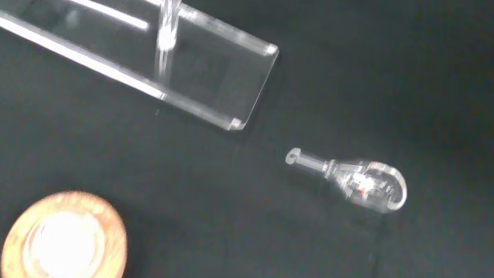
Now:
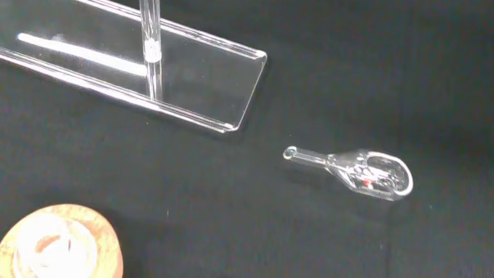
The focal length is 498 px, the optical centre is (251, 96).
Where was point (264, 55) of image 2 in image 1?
[275, 51]
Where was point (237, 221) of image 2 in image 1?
[237, 219]
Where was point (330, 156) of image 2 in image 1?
[330, 163]
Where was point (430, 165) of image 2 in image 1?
[424, 179]
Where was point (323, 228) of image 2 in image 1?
[317, 233]
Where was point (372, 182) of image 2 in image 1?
[367, 192]
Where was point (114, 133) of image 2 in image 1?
[124, 120]
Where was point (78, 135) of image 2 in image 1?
[88, 119]
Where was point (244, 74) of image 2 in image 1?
[254, 69]
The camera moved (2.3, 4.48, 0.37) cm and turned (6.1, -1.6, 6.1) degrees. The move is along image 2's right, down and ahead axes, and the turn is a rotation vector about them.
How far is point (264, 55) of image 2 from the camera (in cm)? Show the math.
Match in image 1: (275, 51)
Lens distortion: small
Corrected for the turn = (275, 51) rotated by (-6.1, 1.6, -6.1) degrees = (287, 101)
Parallax in y = 101 - 55 = 46 px
Pixels from centre = 101 - 96 = 5 px
Depth = (focal length * move down - pixels from centre * move ahead) / parallax = (498 * 4.48 - 5 * 0.37) / 46 = (2231.04 - 1.85) / 46 = 2229.19 / 46 = 48.5 cm
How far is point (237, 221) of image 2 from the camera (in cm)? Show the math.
Match in image 1: (237, 219)
Lens distortion: small
Corrected for the turn = (237, 219) rotated by (-6.1, 1.6, -6.1) degrees = (267, 277)
Parallax in y = 277 - 221 = 56 px
Pixels from centre = 277 - 96 = 181 px
Depth = (focal length * move down - pixels from centre * move ahead) / parallax = (498 * 4.48 - 181 * 0.37) / 56 = (2231.04 - 66.97) / 56 = 2164.07 / 56 = 38.6 cm
